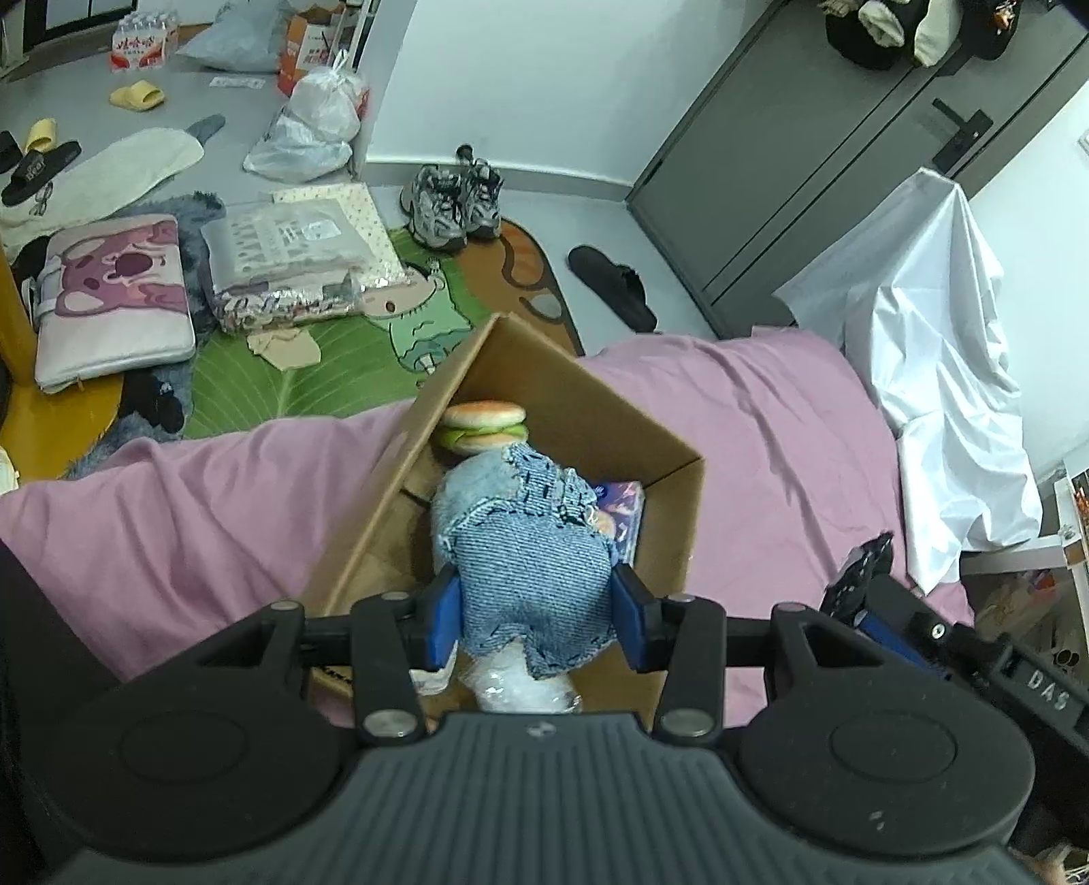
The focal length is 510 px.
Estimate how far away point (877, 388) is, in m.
0.597
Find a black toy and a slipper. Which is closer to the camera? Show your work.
Black toy: pixel (866, 561), depth ~ 16.3 cm
Slipper: pixel (612, 286), depth ~ 112.9 cm
Comparison: 16.3 < 112.9
Closer to the camera: black toy
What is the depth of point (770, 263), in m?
1.145
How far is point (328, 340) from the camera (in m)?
0.791
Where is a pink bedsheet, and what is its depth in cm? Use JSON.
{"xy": [768, 422], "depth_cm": 45.1}
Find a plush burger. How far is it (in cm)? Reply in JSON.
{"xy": [485, 423], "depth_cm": 25.8}
